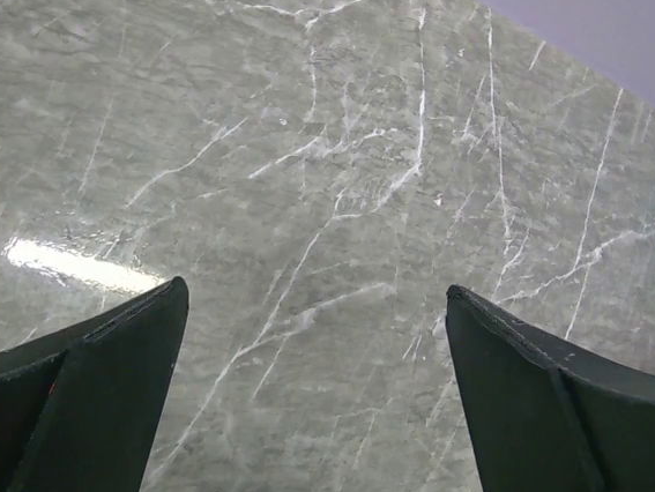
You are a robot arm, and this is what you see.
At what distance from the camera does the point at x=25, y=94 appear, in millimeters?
341 millimeters
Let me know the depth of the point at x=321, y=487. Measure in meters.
0.363 meters
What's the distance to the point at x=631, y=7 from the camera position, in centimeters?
53.0 centimeters
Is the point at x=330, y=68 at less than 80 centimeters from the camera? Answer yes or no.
Yes
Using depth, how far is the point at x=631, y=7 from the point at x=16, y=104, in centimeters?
65.5 centimeters
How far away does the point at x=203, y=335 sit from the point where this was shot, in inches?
13.9 inches
